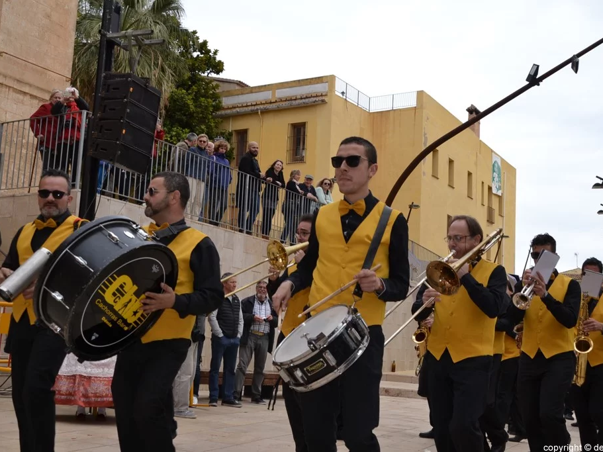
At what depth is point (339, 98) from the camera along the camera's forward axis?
31.4 meters

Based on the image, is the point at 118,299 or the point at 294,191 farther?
the point at 294,191

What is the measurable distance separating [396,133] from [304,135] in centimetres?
431

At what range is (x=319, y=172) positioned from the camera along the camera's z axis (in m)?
31.1

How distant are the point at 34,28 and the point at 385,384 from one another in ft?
41.6

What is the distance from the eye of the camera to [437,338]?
585 centimetres

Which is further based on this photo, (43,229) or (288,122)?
(288,122)

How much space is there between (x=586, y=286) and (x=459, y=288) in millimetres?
3794

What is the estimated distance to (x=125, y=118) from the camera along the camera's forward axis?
9.19m

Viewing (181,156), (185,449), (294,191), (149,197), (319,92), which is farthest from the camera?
(319,92)

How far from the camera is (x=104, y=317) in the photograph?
4210mm

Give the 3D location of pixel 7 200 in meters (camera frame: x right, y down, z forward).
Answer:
(-5.08, -0.45, 13.04)

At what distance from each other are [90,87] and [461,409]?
23713mm

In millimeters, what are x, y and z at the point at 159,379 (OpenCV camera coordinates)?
(-820, 889, 4362)

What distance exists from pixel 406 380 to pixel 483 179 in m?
21.3

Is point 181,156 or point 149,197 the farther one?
point 181,156

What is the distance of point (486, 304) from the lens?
5.63 metres

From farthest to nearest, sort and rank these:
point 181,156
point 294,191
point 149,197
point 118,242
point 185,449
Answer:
point 294,191 → point 181,156 → point 185,449 → point 149,197 → point 118,242

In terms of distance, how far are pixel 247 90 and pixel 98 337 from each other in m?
30.8

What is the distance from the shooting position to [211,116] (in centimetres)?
3186

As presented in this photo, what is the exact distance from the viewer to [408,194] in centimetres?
3289

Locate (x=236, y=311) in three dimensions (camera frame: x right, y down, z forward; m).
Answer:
(-1.08, 1.42, 12.54)

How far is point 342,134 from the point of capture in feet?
104
